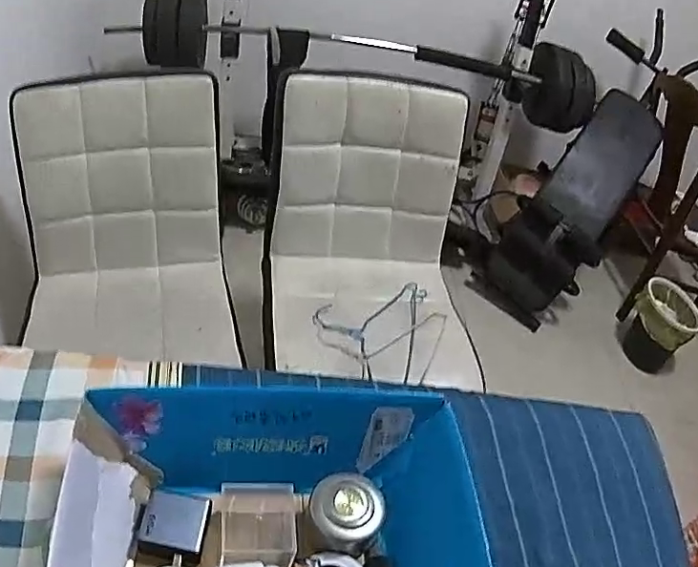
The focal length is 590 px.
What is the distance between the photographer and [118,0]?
1872 millimetres

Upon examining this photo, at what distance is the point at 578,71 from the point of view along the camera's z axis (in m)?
1.845

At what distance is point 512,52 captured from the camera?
6.447 feet

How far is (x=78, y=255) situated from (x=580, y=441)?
101.3 centimetres

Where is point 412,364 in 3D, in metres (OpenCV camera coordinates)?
(0.126, 0.153, 1.138)

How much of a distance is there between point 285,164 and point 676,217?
156.2 cm

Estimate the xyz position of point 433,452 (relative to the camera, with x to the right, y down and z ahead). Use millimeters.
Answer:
(82, 150, 520)

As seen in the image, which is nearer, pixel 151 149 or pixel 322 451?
pixel 322 451

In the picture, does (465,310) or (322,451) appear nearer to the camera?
(322,451)

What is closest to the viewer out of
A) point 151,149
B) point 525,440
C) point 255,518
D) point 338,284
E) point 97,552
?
point 97,552

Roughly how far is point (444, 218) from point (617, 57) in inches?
61.10

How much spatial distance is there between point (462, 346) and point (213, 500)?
0.783 meters

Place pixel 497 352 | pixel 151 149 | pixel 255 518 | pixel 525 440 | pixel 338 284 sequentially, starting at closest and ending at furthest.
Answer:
pixel 255 518 → pixel 525 440 → pixel 151 149 → pixel 338 284 → pixel 497 352

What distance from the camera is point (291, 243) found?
128.8 cm

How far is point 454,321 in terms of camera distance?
1.256 meters

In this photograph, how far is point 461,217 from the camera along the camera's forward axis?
2.301 m

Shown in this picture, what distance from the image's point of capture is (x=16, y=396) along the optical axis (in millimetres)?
557

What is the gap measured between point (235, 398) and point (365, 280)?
820 millimetres

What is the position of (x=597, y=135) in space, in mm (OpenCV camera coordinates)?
(912, -568, 1944)

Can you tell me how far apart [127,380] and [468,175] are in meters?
2.019

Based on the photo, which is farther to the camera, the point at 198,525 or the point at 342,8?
the point at 342,8

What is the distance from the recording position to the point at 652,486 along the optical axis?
66.4 cm

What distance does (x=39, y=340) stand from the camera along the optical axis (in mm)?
1015
